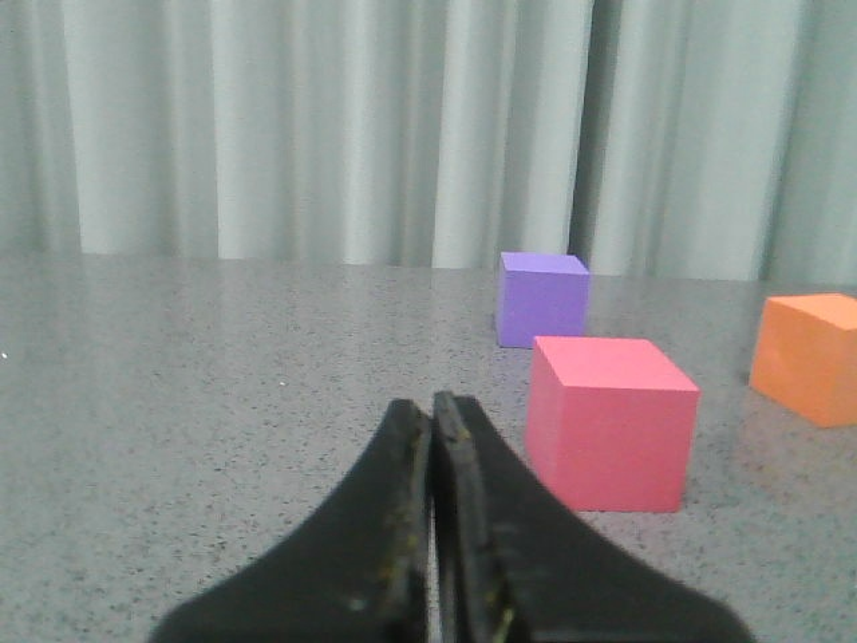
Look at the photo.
**Question:** After turning the image 90 degrees clockwise, is the orange cube at column 805, row 365 above or below the pinkish-red cube at column 611, row 415?
**Answer:** Below

**Question:** If the camera were level and pointing due north, would the pinkish-red cube at column 611, row 415 be toward the east or west?
**Answer:** East

